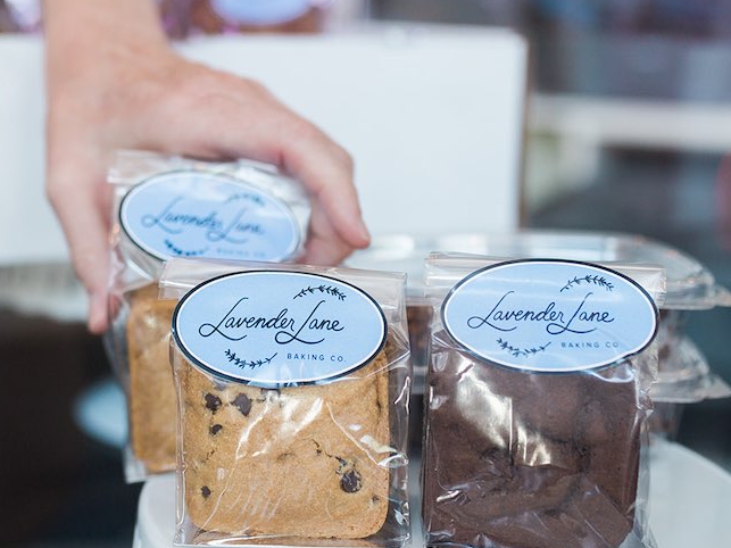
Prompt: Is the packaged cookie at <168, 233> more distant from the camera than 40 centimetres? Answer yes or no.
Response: yes

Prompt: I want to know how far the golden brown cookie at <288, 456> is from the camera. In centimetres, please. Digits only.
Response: 50.3

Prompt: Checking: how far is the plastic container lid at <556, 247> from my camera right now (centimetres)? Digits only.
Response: 59.6

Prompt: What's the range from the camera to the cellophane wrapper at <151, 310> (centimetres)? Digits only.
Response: 56.0

